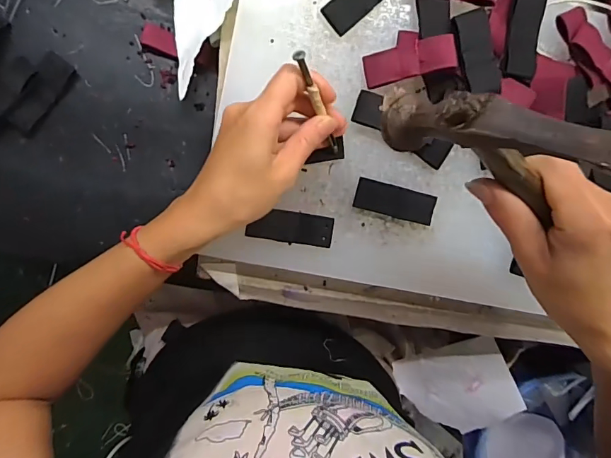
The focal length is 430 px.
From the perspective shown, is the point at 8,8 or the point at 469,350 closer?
the point at 8,8

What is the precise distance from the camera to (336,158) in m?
0.345

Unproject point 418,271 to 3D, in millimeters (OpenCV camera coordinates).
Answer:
(97, 36, 375)

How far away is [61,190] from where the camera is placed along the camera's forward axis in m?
0.358

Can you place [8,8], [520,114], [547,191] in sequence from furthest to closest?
[8,8] → [547,191] → [520,114]

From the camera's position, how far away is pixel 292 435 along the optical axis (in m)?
0.269

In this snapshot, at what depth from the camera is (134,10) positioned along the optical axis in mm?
353

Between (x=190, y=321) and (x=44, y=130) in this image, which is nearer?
(x=44, y=130)

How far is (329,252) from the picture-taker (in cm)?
36.6

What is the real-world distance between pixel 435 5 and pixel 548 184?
182 mm

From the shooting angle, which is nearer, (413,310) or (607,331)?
(607,331)

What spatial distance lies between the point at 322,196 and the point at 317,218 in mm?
19

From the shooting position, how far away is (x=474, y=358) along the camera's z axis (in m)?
0.482

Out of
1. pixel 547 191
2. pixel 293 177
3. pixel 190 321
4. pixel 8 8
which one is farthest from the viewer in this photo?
pixel 190 321

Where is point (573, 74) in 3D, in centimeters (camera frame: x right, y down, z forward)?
(21.4, -12.4, 35.3)

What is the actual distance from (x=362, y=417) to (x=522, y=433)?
0.595 metres

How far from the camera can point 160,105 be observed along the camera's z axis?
14.42 inches

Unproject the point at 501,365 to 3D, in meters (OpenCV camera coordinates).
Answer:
(0.210, 0.147, 0.470)

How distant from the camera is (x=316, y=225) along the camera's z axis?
345mm

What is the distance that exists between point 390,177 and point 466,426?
308mm

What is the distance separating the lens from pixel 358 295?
1.263ft

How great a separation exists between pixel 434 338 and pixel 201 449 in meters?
0.369

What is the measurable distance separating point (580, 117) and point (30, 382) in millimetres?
454
